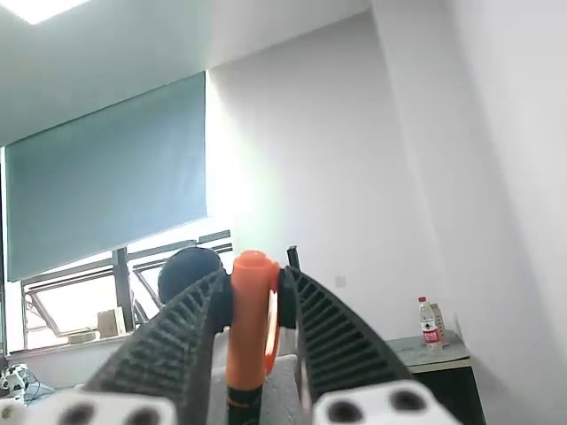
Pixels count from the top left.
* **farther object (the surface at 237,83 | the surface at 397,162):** surface at 237,83
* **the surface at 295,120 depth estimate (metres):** 1.99
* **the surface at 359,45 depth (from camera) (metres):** 1.94
